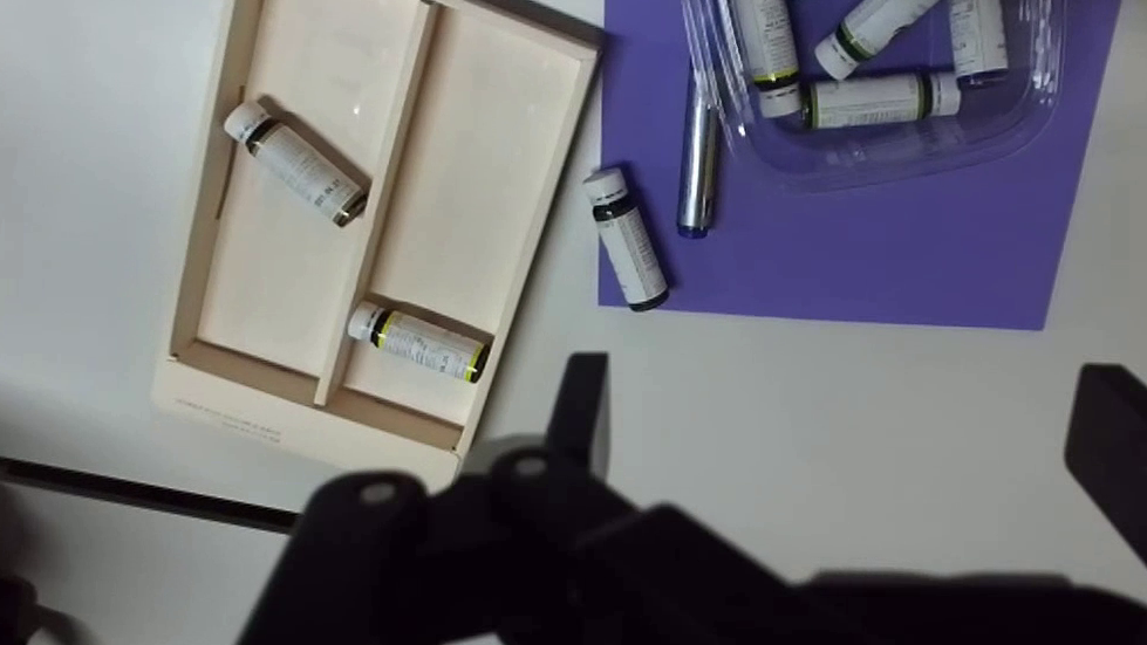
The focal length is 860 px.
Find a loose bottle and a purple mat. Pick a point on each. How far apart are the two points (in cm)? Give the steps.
Loose bottle: at (633, 248), depth ≈ 46.2 cm
Purple mat: at (924, 272), depth ≈ 48.7 cm
Difference across the image ≈ 16.4 cm
Depth difference = 48.7 - 46.2 = 2.5 cm
Straight-line distance = √(difference across the image² + depth difference²) = √(16.4² + 2.5²) = 16.6 cm
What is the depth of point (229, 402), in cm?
50.4
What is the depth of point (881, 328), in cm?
50.3
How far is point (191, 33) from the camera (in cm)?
45.0
